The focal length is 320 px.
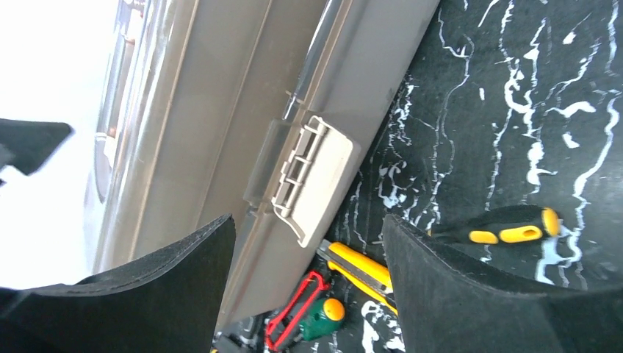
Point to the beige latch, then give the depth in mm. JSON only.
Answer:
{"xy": [311, 176], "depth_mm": 249}

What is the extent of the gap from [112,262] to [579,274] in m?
0.32

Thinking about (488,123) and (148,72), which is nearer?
(148,72)

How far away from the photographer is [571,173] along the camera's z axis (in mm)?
200

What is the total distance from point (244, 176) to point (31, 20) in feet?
2.04

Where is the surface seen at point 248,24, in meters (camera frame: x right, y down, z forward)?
(-0.042, -0.104, 0.212)

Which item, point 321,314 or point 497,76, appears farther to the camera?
point 321,314

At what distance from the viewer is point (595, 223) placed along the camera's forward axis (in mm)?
189

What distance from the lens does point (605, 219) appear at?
18.6 cm

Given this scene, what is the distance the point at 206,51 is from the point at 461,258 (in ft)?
0.64

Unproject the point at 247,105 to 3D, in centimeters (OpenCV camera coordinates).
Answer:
(-4.8, -5.5, 23.5)

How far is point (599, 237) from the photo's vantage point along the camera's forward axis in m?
0.19

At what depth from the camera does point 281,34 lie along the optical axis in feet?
0.73

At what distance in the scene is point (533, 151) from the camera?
0.22 m

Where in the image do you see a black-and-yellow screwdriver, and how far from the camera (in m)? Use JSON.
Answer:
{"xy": [507, 224], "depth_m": 0.203}

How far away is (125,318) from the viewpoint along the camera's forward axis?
62mm

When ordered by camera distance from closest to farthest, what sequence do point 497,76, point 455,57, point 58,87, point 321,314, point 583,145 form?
point 583,145
point 497,76
point 455,57
point 321,314
point 58,87

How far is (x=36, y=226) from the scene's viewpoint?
24.25 inches

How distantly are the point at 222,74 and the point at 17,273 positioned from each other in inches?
27.06
